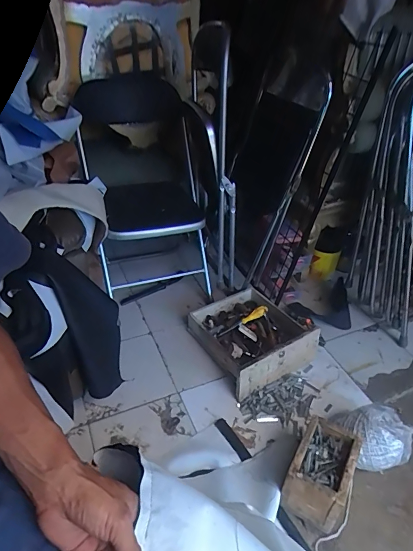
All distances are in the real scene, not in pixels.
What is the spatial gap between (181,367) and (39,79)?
3.634 feet

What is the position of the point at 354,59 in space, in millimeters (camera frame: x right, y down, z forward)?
(439, -638, 1109)

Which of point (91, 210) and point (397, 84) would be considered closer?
point (91, 210)

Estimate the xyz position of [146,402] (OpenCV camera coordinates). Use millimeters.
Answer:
(-193, 406, 1199)

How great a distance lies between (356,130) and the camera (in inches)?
48.05

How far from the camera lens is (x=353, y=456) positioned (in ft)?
3.084

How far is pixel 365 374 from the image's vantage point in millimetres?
1329

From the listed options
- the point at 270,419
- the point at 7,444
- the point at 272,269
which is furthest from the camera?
the point at 272,269

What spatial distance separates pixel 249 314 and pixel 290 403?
34.2 cm

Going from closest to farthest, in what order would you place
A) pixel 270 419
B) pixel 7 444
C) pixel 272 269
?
1. pixel 7 444
2. pixel 270 419
3. pixel 272 269

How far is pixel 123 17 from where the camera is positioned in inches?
49.37

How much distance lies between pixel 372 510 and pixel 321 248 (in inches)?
38.17

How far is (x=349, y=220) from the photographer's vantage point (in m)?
1.585

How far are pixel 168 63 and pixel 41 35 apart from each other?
439mm

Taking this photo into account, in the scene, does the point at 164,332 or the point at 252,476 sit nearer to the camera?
the point at 252,476

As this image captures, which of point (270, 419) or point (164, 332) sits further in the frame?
point (164, 332)

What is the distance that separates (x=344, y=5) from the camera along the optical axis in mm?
1011

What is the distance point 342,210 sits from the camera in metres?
1.578

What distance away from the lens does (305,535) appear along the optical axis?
0.934 metres

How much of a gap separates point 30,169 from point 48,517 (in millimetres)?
947

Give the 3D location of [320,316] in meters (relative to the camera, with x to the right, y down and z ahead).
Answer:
(0.457, 0.165, 1.499)

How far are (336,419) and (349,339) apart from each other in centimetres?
40.8

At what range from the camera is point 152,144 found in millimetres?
1518
